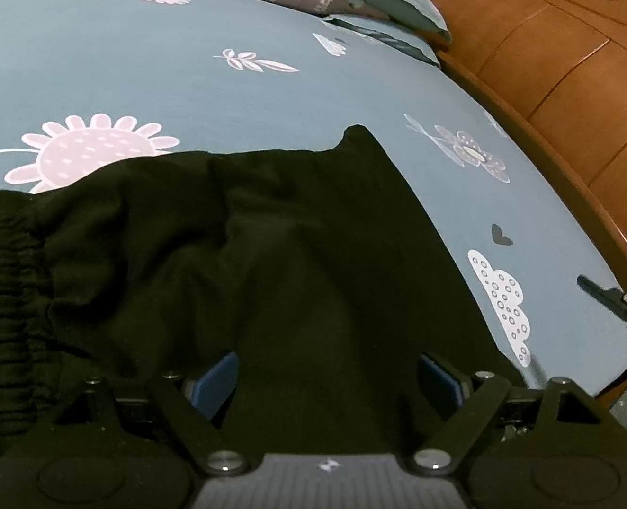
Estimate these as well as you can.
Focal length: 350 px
1. Say which is nearer to the lens: the spot at pixel column 434, row 265 or the spot at pixel column 474, row 349.
That would be the spot at pixel column 474, row 349.
2. Which one is closer to the lens, the spot at pixel column 61, row 471 or the spot at pixel column 522, row 311, in this image?
The spot at pixel column 61, row 471 is in front.
3. From the camera's point of view, is the spot at pixel column 257, row 85 more than 0.98 m away? (yes/no)
No.
4. Depth-wise, the spot at pixel column 561, row 360 or the spot at pixel column 541, row 212: which comes first?
That would be the spot at pixel column 561, row 360.
5. Give the 3D distance separating the spot at pixel column 561, row 360 and the spot at pixel column 61, row 471. Measure in m.
0.420 m or so.
